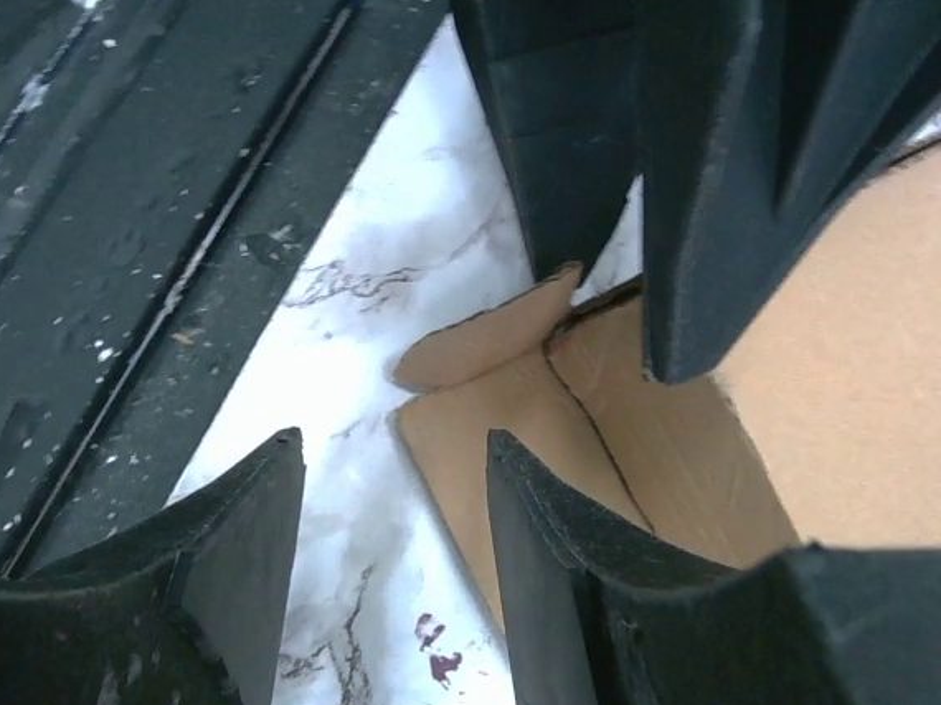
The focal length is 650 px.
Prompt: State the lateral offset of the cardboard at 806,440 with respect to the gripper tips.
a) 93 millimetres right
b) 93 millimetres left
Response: a

